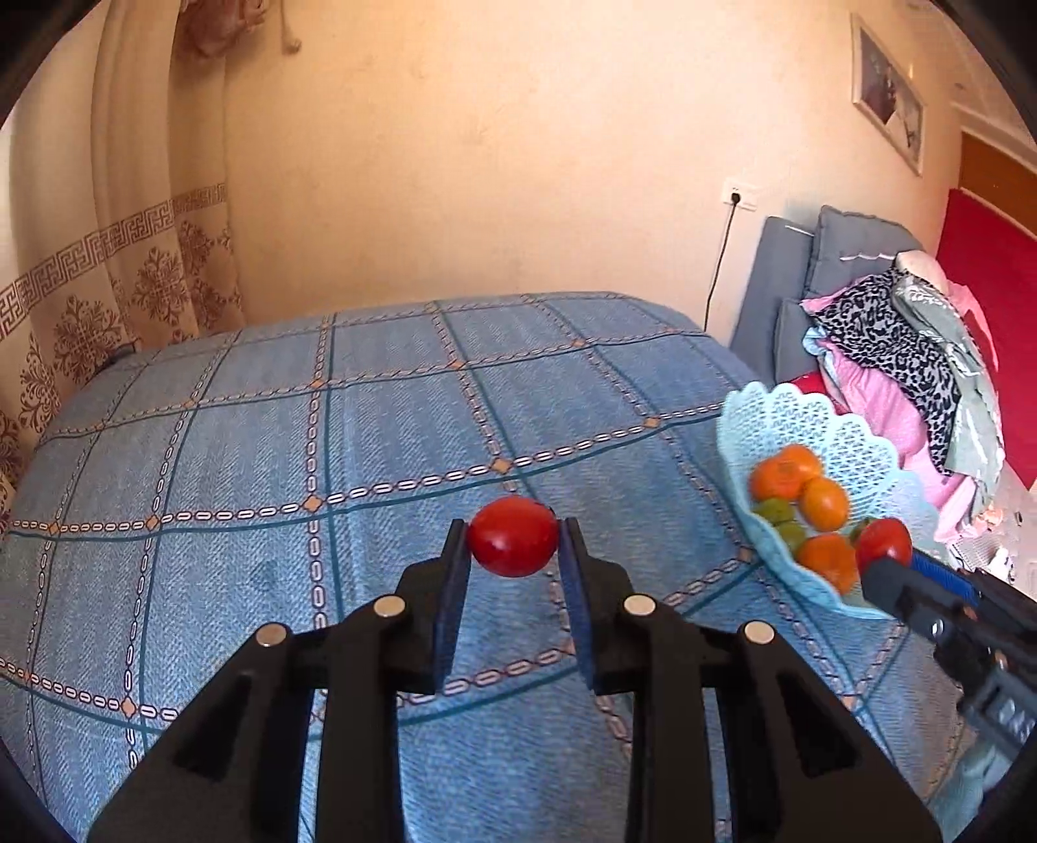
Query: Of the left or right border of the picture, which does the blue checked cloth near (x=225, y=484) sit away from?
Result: Right.
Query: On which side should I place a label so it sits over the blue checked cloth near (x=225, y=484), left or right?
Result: Left.
